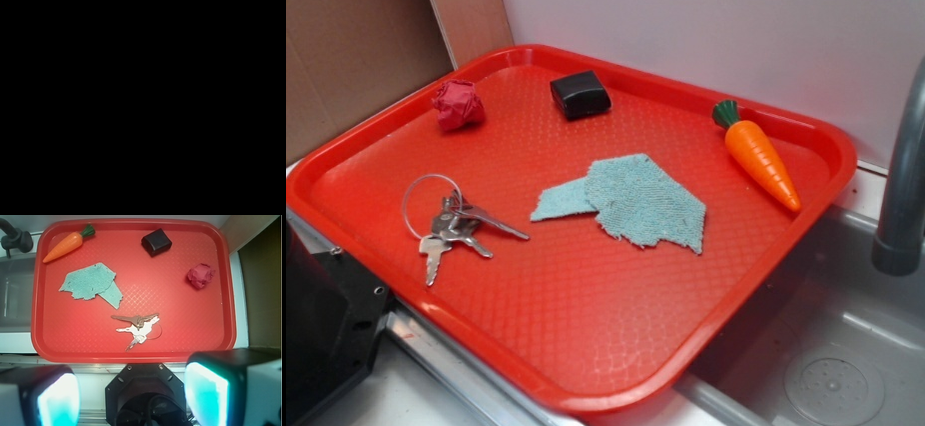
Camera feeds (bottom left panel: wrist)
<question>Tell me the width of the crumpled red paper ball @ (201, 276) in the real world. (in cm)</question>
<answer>5cm.</answer>
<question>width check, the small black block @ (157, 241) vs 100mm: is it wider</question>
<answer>No.</answer>
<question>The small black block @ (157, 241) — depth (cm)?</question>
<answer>29cm.</answer>
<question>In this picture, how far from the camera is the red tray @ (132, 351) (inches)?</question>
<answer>11in.</answer>
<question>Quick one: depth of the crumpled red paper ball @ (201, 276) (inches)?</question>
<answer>11in.</answer>
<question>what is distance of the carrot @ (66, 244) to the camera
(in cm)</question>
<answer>28cm.</answer>
